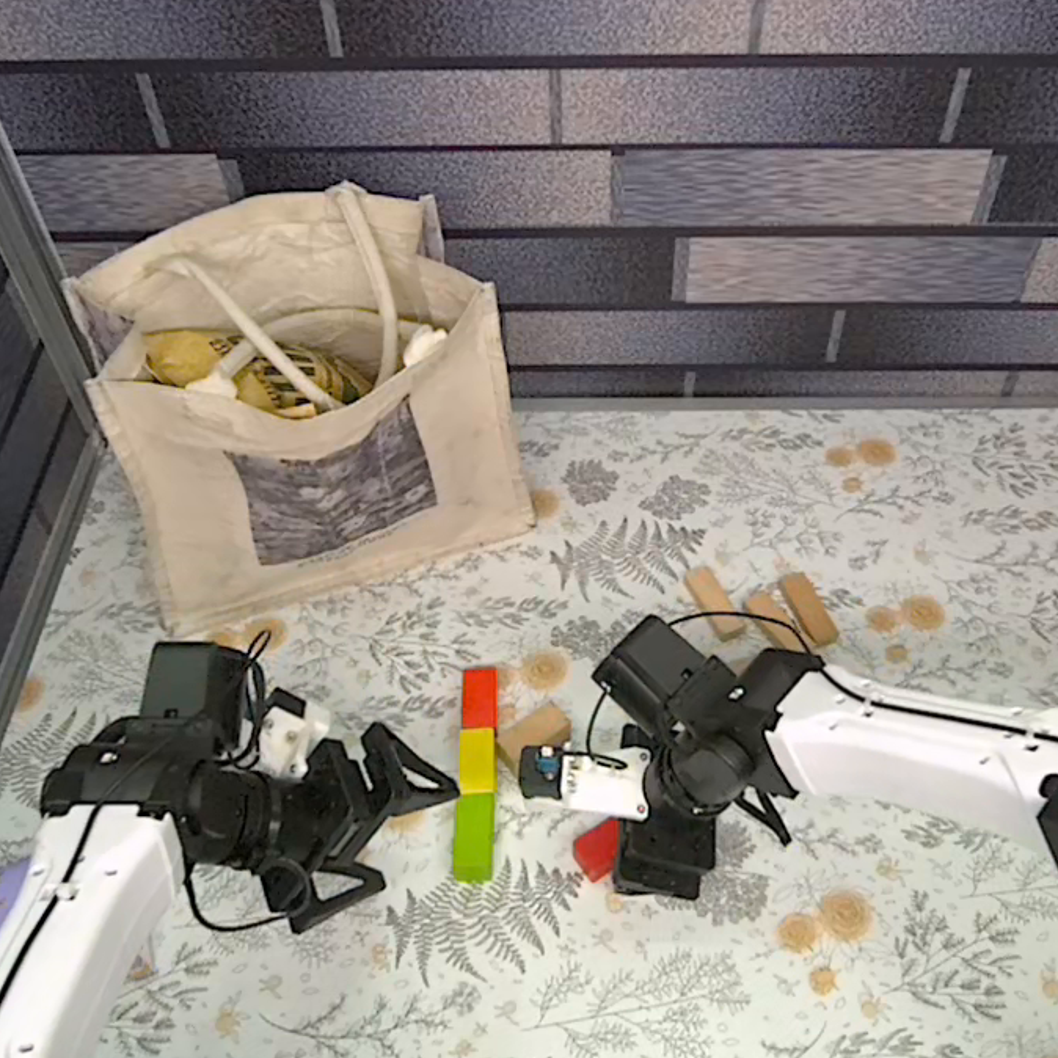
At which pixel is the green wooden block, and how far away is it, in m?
(474, 820), 0.922 m
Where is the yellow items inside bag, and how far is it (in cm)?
(171, 358), 92.4 cm
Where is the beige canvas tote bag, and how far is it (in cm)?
(292, 391), 91.5 cm
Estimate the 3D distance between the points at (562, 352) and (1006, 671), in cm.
55.1
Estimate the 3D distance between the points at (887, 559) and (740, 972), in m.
0.429
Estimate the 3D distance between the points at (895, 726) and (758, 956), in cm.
35.4
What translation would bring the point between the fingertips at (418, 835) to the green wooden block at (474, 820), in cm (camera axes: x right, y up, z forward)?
2.9, -2.0, 11.4
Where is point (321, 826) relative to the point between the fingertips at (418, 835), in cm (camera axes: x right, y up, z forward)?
-4.9, 3.1, -8.6
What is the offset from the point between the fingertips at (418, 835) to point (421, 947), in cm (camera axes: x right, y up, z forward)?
-0.7, -10.4, 6.5
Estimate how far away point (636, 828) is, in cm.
80.0
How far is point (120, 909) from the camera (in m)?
0.522
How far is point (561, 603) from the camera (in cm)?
107.3
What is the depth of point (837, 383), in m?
1.268
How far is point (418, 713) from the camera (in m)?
1.005
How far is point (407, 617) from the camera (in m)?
1.068
